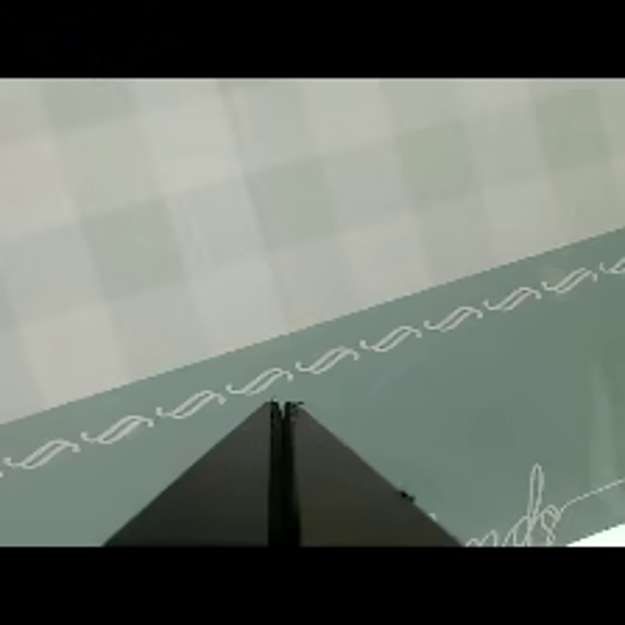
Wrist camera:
What's the camera depth reading for the spot at pixel <350, 207>?
=> About 13.2 inches.
What's the camera depth reading for the spot at pixel <414, 255>?
=> About 13.5 inches.
What's the camera depth reading for the spot at pixel <620, 283>?
=> About 14.6 inches.
What's the camera depth reading for the spot at pixel <263, 121>?
=> About 12.8 inches.
